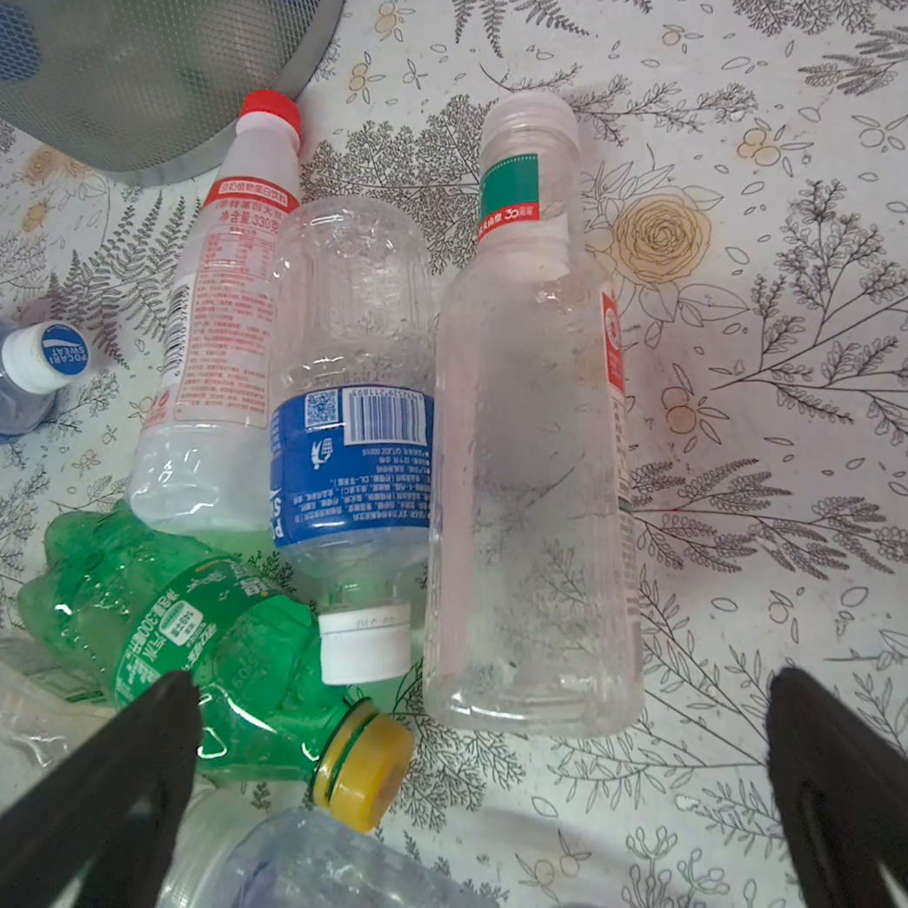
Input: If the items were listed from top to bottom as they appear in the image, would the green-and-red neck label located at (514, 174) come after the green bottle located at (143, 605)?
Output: No.
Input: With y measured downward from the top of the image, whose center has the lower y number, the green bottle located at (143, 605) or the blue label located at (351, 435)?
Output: The blue label.
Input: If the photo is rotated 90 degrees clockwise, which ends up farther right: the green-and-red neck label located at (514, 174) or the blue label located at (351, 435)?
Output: The green-and-red neck label.
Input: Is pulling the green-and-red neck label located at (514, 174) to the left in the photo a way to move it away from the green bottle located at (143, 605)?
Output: No.
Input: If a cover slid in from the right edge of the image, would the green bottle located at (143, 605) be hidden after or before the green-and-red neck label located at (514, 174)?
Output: After.
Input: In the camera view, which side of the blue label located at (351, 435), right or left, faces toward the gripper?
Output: Right.
